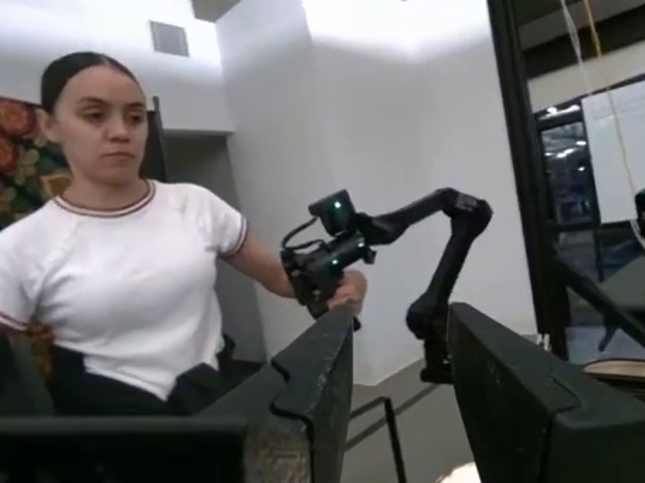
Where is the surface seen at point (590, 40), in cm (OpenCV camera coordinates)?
(185.4, -139.5, 301.1)

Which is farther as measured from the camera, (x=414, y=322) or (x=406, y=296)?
(x=406, y=296)

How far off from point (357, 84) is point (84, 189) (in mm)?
2822

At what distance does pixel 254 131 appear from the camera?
3724 millimetres

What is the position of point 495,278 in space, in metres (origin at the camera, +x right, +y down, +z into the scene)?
(1.317, 0.280, 3.386)

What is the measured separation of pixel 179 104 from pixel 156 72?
0.262 metres

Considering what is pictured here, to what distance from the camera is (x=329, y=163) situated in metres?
3.290

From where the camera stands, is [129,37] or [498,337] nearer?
[498,337]

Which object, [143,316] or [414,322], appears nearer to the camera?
[143,316]

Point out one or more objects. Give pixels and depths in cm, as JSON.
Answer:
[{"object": "person", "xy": [111, 271], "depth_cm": 80.6}]

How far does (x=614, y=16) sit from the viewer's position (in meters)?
2.897

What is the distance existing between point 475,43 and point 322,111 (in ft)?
3.873

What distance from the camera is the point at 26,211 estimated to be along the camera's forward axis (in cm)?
155.2

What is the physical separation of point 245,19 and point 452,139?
186.7 centimetres

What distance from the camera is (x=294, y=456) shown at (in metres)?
0.050

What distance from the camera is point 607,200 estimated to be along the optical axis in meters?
2.934

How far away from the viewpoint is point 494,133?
3215 millimetres

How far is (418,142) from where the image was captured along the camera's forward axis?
139.77 inches
